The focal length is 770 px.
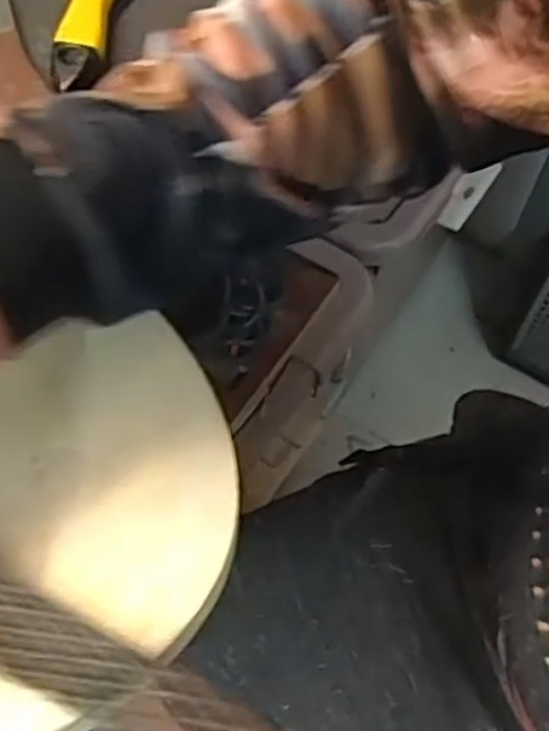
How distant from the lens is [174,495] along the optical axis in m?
0.298

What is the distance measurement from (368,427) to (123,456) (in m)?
0.911

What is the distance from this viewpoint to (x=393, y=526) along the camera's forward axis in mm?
483

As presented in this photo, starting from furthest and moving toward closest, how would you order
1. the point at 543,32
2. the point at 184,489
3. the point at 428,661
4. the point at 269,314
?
the point at 269,314 > the point at 428,661 > the point at 184,489 > the point at 543,32

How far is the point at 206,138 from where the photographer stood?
283mm

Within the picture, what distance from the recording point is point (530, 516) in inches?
16.13

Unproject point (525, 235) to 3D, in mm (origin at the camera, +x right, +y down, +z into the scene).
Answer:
(383, -196, 1201)

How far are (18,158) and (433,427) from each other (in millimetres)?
1014

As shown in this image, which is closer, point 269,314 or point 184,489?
point 184,489

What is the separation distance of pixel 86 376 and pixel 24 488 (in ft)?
0.169

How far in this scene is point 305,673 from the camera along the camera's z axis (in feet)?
1.575

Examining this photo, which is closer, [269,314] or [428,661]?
[428,661]

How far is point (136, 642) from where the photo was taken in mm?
259

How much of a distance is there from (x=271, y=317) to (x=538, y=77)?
18.91 inches

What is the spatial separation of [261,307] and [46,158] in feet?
1.578

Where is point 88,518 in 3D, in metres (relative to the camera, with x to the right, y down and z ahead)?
(-0.070, 0.058, 0.284)

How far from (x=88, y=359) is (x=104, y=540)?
0.074 meters

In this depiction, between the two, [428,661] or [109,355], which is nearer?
[109,355]

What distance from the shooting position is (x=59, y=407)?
0.300 meters

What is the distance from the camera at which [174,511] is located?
0.968 feet

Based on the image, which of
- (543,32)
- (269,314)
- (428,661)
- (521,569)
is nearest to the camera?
(543,32)

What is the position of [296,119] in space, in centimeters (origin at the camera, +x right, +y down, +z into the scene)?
(0.8, -9.3, 30.0)

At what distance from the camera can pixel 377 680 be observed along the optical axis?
468 mm
